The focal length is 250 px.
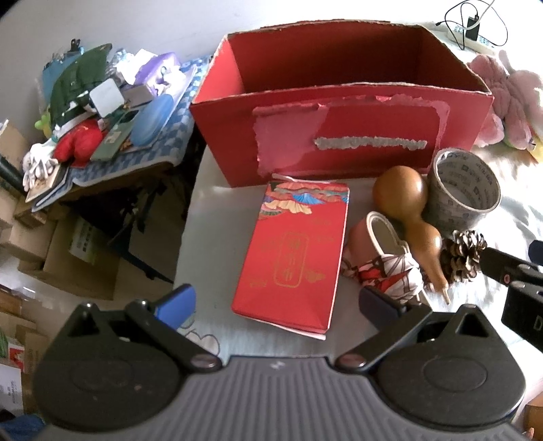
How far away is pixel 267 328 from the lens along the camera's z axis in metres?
0.23

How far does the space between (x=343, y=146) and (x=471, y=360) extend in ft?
0.75

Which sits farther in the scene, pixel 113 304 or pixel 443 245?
pixel 113 304

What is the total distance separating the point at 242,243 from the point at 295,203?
0.08 meters

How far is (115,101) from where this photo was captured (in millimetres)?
429

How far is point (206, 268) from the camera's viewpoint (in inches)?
10.78

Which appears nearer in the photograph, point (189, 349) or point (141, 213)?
point (189, 349)

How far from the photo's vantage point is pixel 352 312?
0.724ft

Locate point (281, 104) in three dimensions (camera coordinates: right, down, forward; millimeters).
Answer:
(2, -104, 200)

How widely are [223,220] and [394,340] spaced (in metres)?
0.26

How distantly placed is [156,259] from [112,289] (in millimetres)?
560

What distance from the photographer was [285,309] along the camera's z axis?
191 mm

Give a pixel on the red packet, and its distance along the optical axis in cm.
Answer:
(292,251), 21.5 cm

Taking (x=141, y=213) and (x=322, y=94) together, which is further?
(x=141, y=213)

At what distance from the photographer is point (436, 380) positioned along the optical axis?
0.146 feet

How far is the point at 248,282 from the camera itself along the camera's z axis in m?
0.21

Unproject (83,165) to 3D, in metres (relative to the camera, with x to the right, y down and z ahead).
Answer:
(-0.463, -0.141, 0.451)

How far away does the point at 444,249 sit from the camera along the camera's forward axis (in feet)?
0.69
